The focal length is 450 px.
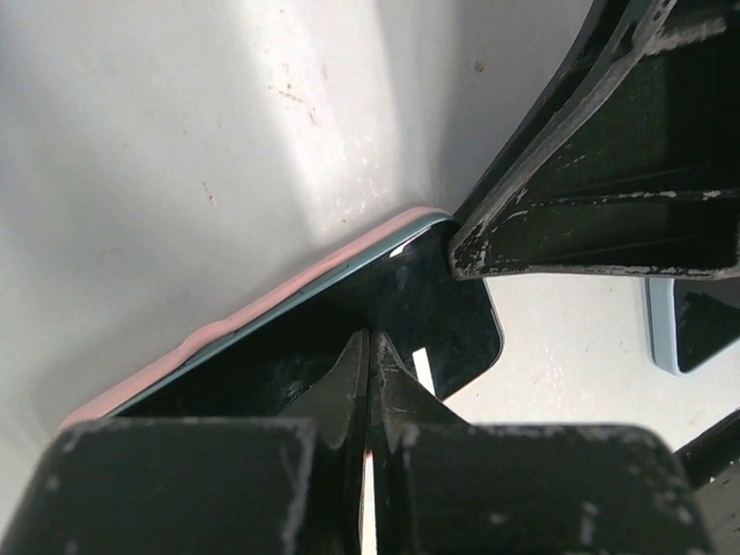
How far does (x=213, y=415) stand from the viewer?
0.472 feet

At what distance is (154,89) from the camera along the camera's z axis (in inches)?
4.99

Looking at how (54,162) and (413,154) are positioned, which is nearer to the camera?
(54,162)

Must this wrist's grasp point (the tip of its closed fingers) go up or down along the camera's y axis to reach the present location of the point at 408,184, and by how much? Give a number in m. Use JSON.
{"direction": "up", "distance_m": 0.053}

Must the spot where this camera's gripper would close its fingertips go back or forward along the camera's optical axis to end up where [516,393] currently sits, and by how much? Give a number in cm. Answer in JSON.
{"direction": "forward", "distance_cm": 6.3}

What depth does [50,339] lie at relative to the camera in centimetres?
13.2

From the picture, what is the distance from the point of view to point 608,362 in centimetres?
23.3

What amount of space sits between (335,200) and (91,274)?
3.08 inches

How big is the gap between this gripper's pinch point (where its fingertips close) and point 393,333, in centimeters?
1.5

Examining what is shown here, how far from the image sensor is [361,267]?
0.148m

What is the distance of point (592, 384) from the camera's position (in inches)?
9.17

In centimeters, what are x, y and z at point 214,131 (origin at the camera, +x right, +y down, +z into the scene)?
(-4.8, -4.5, 13.6)

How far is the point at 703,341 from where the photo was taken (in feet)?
0.789

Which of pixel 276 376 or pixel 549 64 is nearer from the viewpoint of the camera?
pixel 276 376

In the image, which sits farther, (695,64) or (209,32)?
(209,32)

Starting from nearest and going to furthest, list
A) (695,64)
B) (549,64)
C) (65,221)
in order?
1. (695,64)
2. (65,221)
3. (549,64)

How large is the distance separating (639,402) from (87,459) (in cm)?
28.5

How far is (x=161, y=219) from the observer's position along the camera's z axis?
13.6 cm

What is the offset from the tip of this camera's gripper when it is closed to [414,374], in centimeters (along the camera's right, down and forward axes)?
(1.7, 1.7, 2.1)

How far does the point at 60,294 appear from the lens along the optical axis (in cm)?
13.1

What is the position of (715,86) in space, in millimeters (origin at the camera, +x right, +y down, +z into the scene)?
(82, -47, 108)

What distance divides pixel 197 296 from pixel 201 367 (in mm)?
23

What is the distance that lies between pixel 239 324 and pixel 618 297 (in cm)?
18.3

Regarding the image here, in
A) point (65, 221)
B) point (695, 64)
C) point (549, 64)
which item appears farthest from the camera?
point (549, 64)

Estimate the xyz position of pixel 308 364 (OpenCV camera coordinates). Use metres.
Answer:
(-0.022, 0.028, 0.152)

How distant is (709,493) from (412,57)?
345 mm
